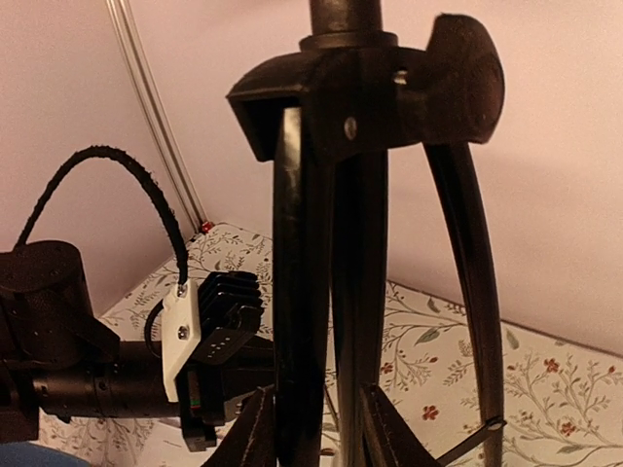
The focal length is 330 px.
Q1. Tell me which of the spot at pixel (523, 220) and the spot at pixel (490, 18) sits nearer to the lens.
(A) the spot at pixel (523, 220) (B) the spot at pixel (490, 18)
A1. B

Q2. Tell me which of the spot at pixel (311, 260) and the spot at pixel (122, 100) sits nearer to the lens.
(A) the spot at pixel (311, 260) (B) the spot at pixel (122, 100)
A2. A

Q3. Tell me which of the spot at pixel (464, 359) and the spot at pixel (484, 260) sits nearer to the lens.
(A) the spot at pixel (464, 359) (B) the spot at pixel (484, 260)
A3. B

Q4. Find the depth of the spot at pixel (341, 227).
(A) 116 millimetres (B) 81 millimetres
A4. B

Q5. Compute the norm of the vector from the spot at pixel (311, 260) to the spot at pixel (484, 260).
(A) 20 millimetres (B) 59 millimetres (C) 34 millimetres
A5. B

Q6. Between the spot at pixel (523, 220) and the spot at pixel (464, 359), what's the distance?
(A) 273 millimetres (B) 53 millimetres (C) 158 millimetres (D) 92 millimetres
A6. C

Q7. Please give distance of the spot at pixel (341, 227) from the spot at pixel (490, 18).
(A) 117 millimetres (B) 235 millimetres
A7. B

